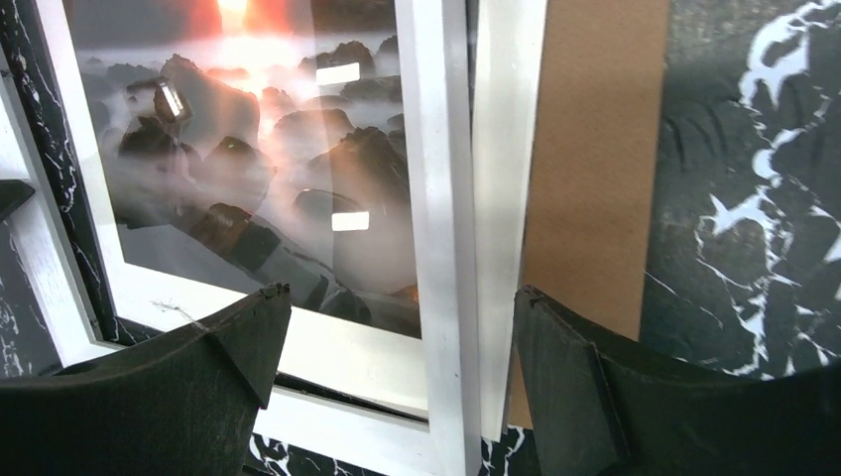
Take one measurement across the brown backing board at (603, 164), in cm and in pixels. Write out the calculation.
Actual size ≈ 4.4 cm
Edges: (532, 158), (653, 169)
Apparent size = √((653 - 532)² + (169 - 158)²) = 121 px
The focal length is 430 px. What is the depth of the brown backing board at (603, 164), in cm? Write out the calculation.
Depth = focal length · actual size / apparent size = 430 · 4.4 / 121 = 15.6 cm
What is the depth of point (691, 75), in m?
0.145
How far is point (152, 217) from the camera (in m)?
0.279
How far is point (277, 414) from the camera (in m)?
0.262
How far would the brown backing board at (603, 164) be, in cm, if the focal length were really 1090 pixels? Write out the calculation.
Depth = focal length · actual size / apparent size = 1090 · 4.4 / 121 = 39.6 cm
